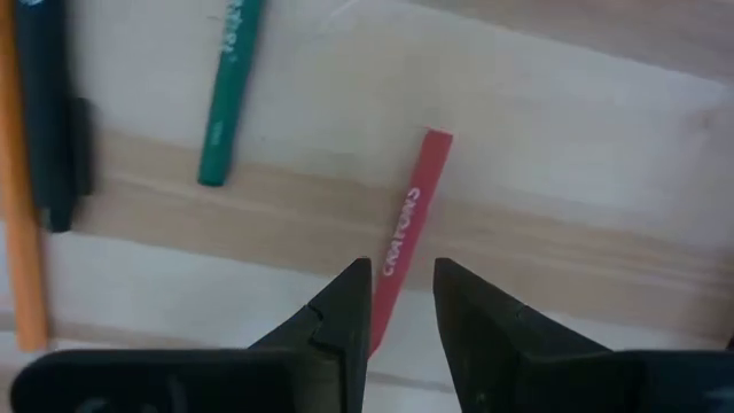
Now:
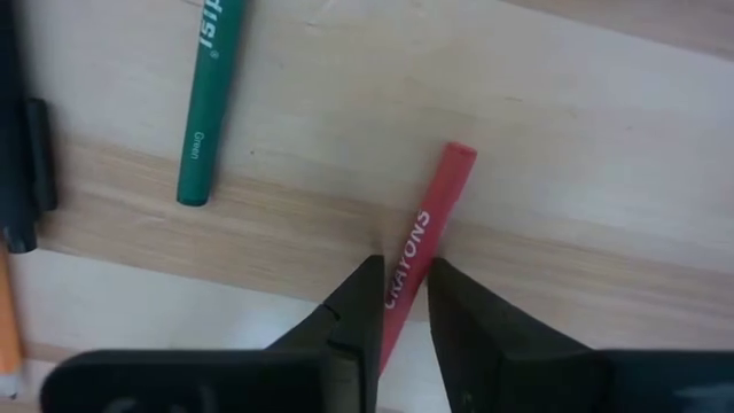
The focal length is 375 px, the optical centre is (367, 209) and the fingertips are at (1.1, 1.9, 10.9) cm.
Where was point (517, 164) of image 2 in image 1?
[488, 146]
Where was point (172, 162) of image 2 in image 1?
[194, 150]
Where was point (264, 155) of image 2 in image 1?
[273, 143]
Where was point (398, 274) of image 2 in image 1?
[394, 244]
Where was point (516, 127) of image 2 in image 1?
[485, 116]
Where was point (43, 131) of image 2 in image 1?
[83, 127]
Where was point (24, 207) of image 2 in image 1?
[66, 193]
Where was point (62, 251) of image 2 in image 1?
[93, 233]
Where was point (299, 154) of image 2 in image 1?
[302, 141]
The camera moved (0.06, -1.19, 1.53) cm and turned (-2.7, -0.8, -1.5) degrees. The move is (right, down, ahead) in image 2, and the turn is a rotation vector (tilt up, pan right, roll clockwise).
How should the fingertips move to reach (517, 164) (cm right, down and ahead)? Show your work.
Same point in image 1: (488, 146)
Lens distortion: small
Without the rotation = (488, 146) rotated by (2.7, 0.8, 1.5) degrees = (497, 131)
Parallax in y = 131 - 164 = -33 px
Pixels from centre = 131 - 209 = -78 px
Depth = (focal length * move down - pixels from centre * move ahead) / parallax = (375 * (-1.19) - (-78) * 1.53) / (-33) = (-446.25 - (-119.34)) / (-33) = -326.91 / (-33) = 9.9 cm
Right of the camera = (x - centre x) * depth / focal length = (517 - 367) * 9.9 / 375 = 4.0 cm
Down from the camera = (y - centre y) * depth / focal length = (164 - 209) * 9.9 / 375 = -1.2 cm
Offset = (right, down, depth) - fingertips = (4.0, -1.2, 9.9) - (1.1, 1.9, 10.9) = (2.9, -3.1, -1.0) cm
Between the fingers? no
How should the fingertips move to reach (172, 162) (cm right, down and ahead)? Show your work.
Same point in image 1: (194, 150)
Lens distortion: small
Without the rotation = (194, 150) rotated by (2.7, 0.8, 1.5) degrees = (201, 128)
Parallax in y = 128 - 162 = -34 px
Pixels from centre = 128 - 209 = -81 px
Depth = (focal length * move down - pixels from centre * move ahead) / parallax = (375 * (-1.19) - (-81) * 1.53) / (-34) = (-446.25 - (-123.93)) / (-34) = -322.32 / (-34) = 9.5 cm
Right of the camera = (x - centre x) * depth / focal length = (172 - 367) * 9.5 / 375 = -4.9 cm
Down from the camera = (y - centre y) * depth / focal length = (162 - 209) * 9.5 / 375 = -1.2 cm
Offset = (right, down, depth) - fingertips = (-4.9, -1.2, 9.5) - (1.1, 1.9, 10.9) = (-6.0, -3.1, -1.4) cm
Between the fingers? no
